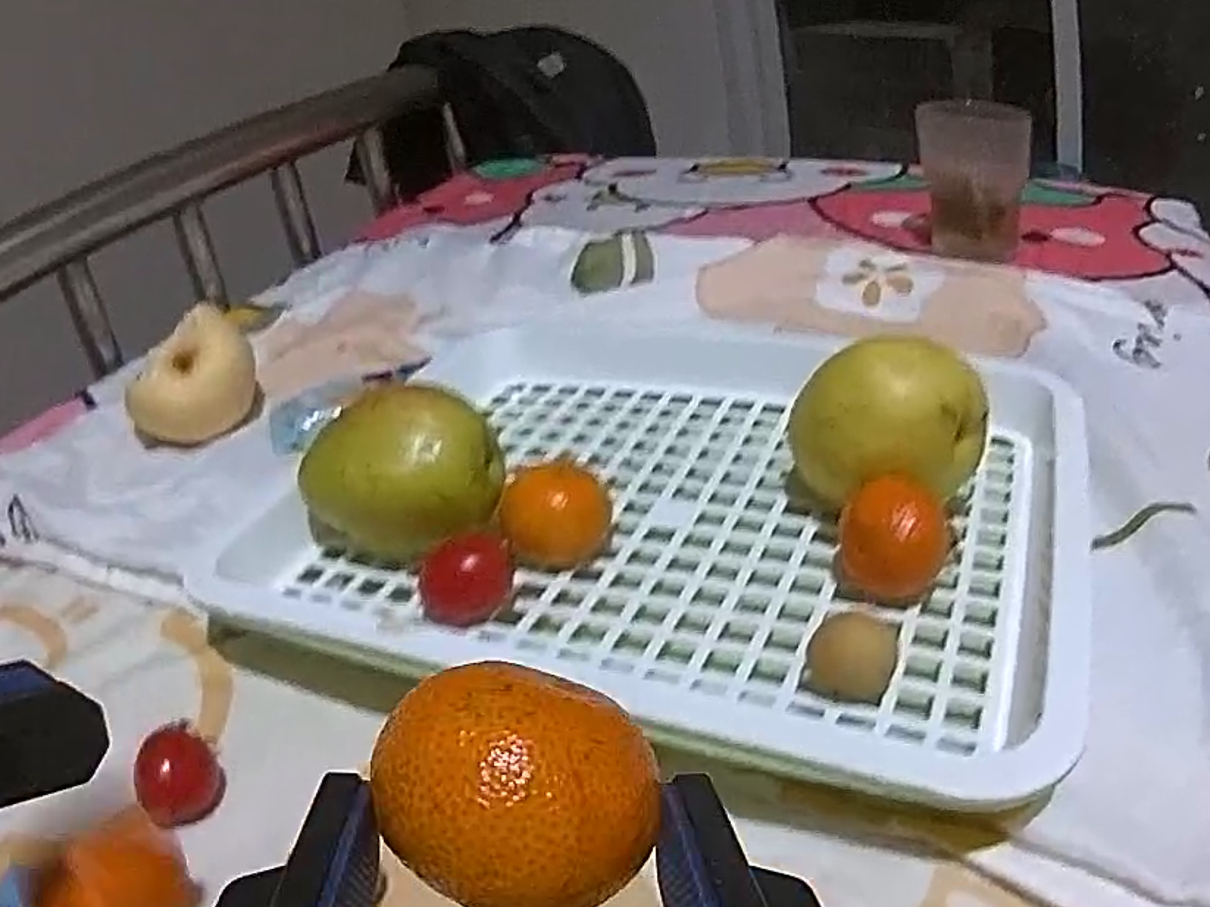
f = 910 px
Query: Measured side to side, is the orange located at (516, 788) larger than 0.6 in?
Result: Yes
Query: Which sits in front relative to the camera, the large green fruit located at (403, 469) or the orange located at (516, 788)? Tell me briefly.
Result: The nearer one is the orange.
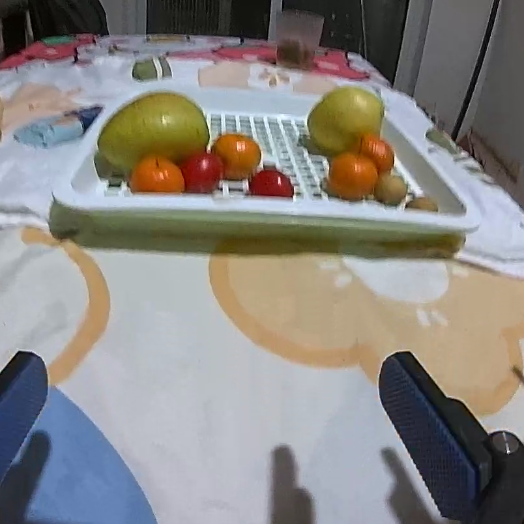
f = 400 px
Query: Which sits in front relative to the camera, the plastic cup located at (300, 29) or the large green fruit located at (158, 124)? Tell me briefly.
Result: The nearer one is the large green fruit.
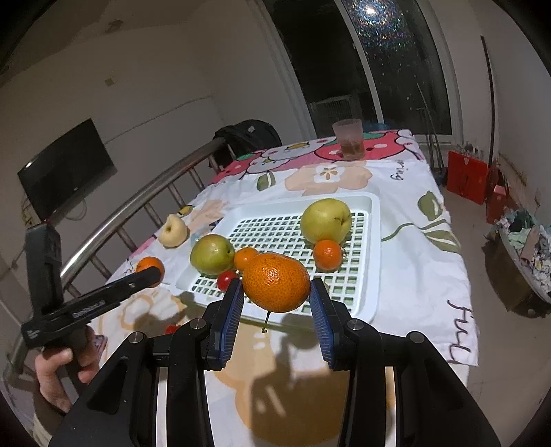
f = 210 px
Query: Which sits in front relative to the camera, the tray located at (267, 227) or the orange located at (276, 281)? Tell me briefly.
Result: The nearer one is the orange.
